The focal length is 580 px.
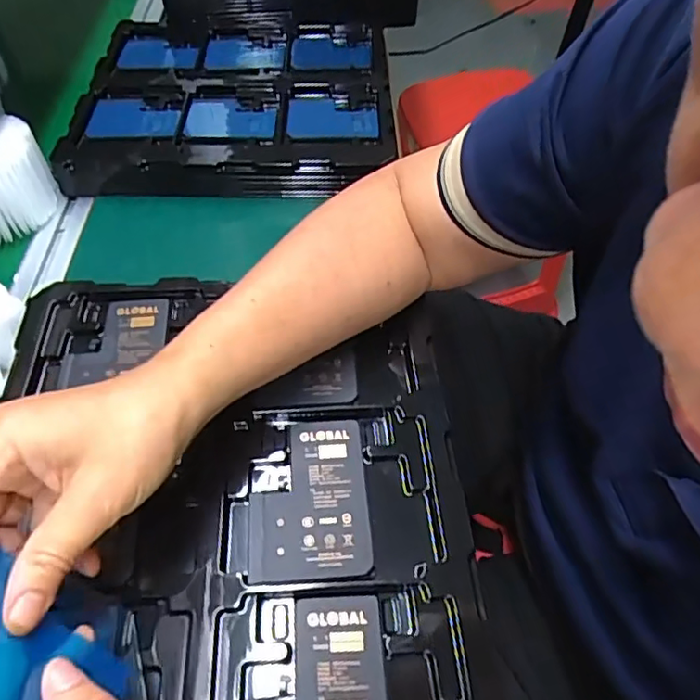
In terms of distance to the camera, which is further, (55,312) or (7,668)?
(55,312)

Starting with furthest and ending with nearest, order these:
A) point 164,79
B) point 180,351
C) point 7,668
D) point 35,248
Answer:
point 164,79 > point 35,248 > point 180,351 > point 7,668

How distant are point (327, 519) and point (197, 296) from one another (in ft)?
0.59

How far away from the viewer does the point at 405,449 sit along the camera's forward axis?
350mm

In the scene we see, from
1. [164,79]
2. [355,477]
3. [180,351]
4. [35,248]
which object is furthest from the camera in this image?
[164,79]

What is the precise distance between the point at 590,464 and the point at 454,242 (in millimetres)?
146

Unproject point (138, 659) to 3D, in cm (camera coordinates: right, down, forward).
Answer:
(-10.3, 14.8, 29.0)

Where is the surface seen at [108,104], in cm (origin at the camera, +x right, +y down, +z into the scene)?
(-24.8, -25.2, 55.8)

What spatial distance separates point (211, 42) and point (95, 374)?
445 millimetres

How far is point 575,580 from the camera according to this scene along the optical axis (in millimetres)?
414

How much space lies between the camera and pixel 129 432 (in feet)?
0.82

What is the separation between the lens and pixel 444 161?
0.34m

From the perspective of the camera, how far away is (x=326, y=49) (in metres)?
0.63

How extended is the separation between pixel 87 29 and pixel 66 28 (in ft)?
0.11

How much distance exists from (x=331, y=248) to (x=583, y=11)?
1.05 meters

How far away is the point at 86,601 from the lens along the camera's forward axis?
0.29 meters

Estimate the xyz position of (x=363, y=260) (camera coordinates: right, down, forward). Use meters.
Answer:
(0.008, -0.056, 0.348)

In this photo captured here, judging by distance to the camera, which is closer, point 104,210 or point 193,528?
point 193,528

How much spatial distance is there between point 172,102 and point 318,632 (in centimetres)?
50.5

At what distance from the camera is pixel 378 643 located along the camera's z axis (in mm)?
299

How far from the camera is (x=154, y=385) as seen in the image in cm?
26.4

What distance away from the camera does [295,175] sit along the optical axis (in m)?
0.51

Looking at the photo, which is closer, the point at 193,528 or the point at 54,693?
the point at 54,693
